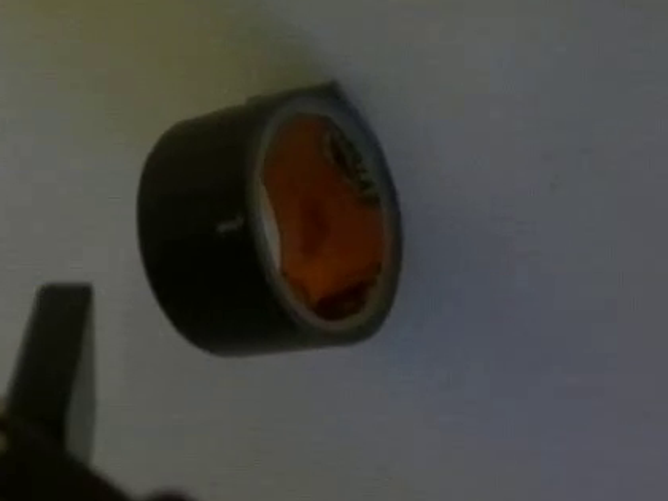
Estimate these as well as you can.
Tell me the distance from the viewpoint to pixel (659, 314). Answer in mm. It's roughly 218 mm from the lens.
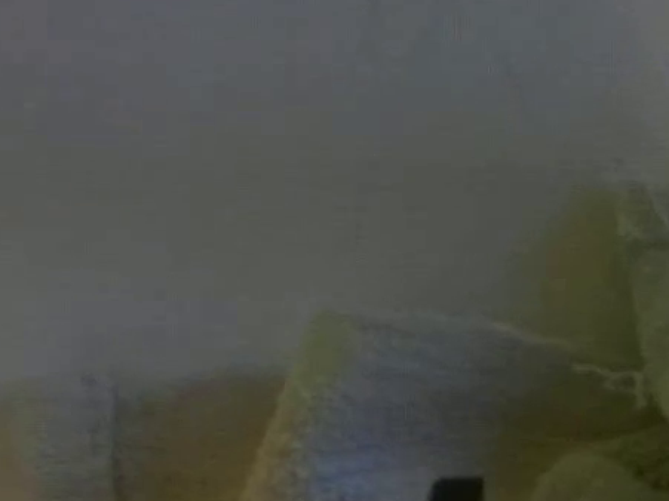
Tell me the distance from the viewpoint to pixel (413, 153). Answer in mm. It's roughly 202 mm from the lens.
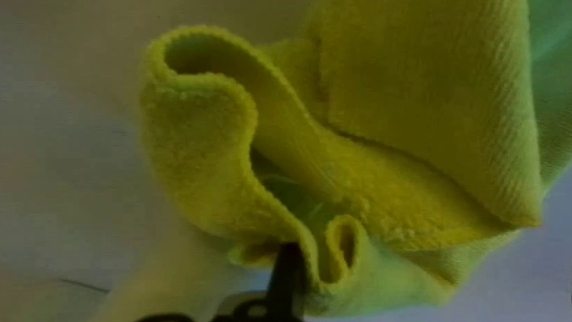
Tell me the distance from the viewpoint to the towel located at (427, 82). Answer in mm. It's roughly 158 mm from the lens.
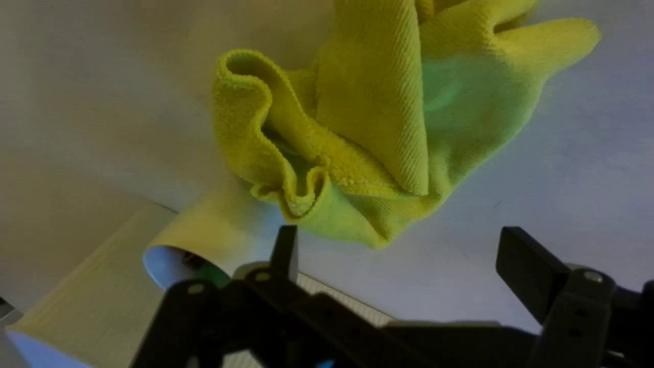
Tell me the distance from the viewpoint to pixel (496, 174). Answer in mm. It's roughly 258 mm from the lens.
